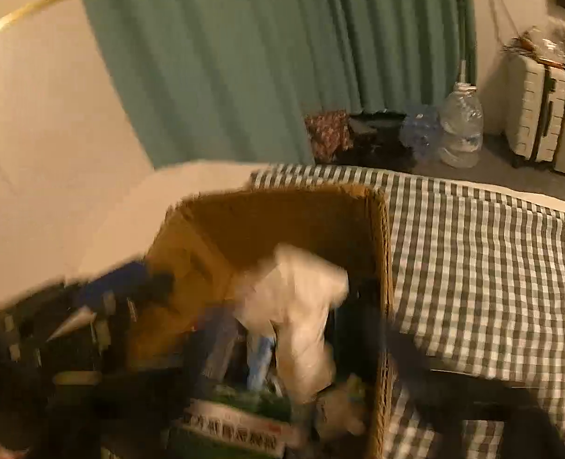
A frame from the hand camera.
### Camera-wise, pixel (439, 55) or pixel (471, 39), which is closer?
pixel (471, 39)

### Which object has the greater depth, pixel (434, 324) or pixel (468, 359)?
pixel (434, 324)

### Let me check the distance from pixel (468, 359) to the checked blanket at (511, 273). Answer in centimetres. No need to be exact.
13 cm

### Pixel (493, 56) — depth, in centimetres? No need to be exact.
111 cm

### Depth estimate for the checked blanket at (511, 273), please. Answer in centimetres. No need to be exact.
28 cm

